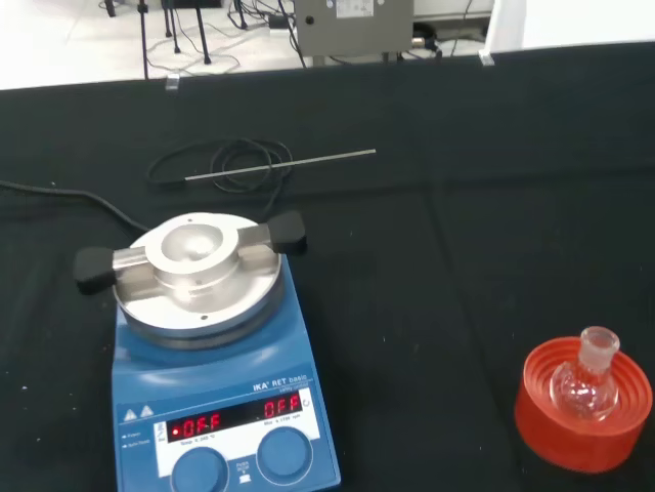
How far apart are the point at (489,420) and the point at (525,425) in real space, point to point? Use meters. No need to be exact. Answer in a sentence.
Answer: The straight-line distance between the point at (489,420) and the point at (525,425) is 0.03 meters.
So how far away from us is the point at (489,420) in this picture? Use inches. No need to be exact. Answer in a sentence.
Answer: From the lens, the point at (489,420) is about 21 inches away.
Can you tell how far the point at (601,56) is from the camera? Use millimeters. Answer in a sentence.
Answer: Looking through the camera, the point at (601,56) is about 1001 millimeters away.
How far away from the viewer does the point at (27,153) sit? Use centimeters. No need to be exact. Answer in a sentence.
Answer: The point at (27,153) sits 85 centimeters from the camera.
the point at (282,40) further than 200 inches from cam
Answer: Nope.
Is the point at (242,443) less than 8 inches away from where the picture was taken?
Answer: Nope.
